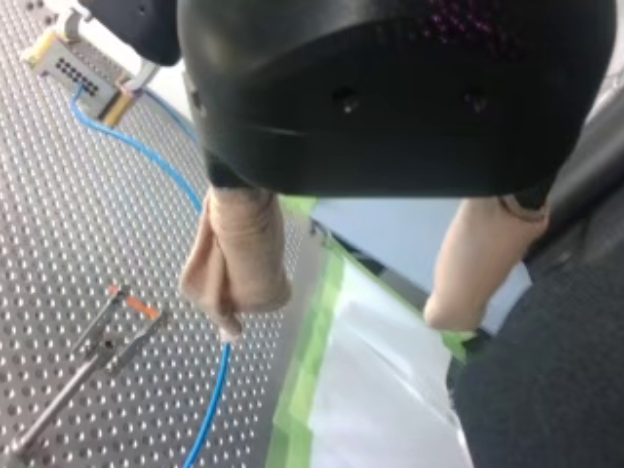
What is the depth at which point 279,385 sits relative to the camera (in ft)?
2.152

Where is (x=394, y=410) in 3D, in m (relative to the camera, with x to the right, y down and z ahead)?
(0.111, 0.237, 0.786)

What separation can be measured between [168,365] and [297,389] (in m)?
0.166

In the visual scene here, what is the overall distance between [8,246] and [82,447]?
20.1 cm

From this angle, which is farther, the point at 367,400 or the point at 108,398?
the point at 367,400

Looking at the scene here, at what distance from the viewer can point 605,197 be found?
133.8cm

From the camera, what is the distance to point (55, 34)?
36.0 cm

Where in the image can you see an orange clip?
[143, 309]

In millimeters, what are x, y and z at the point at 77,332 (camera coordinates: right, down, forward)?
(-205, 86, 524)

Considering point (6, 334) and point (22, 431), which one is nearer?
point (22, 431)

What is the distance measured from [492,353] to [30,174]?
720 mm

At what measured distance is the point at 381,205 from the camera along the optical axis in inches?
46.61

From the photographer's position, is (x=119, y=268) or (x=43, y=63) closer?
(x=43, y=63)

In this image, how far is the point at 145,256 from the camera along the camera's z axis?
661 millimetres

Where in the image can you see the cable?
[166, 166]

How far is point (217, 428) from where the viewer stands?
0.551 metres

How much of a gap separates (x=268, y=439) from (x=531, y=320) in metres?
0.507

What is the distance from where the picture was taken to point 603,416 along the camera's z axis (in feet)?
2.477

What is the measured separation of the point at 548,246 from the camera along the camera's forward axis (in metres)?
1.399
